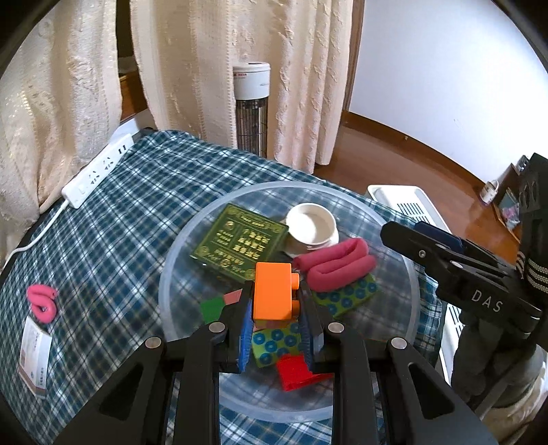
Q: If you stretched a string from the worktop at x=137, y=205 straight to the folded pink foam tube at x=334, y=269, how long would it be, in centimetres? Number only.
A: 26.8
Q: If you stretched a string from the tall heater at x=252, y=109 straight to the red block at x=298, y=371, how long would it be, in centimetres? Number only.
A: 59.3
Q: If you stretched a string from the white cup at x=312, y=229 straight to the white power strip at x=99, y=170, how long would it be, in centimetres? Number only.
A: 39.0
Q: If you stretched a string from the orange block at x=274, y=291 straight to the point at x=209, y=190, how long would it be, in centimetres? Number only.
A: 20.2
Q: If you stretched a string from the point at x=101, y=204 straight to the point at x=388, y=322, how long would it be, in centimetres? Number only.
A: 42.0
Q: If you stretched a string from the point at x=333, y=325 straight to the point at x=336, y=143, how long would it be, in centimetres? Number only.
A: 202.7
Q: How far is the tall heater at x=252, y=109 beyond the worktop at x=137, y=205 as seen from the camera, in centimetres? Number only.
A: 26.2
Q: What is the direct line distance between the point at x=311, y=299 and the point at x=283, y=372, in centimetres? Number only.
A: 6.5
